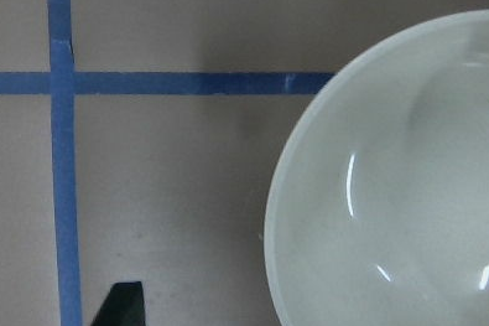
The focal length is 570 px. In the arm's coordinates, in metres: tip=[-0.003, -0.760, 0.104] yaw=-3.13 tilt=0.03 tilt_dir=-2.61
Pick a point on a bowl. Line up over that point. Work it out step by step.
Bowl: at (487, 145)
Spot straight below the gripper: (296, 191)
Offset right in the image ≈ 0.083 m
Offset up in the image ≈ 0.020 m
Image right, in the arm's axes = (cos(yaw), sin(yaw)) = (cos(-3.13), sin(-3.13)) = (-1.000, -0.012)
Image up, in the arm's axes = (-sin(yaw), cos(yaw)) = (0.012, -1.000)
Move = offset right · image right + offset up · image up = 0.083 · (-1.000, -0.012) + 0.020 · (0.012, -1.000) = (-0.083, -0.021) m
Goal = tip + move = (-0.003, -0.760) + (-0.083, -0.021) = (-0.086, -0.781) m
Distance to move = √((-0.083)² + (-0.021)²) = 0.086 m
Lined up to begin with (within 0.02 m)? 0.086 ≥ 0.02, so no
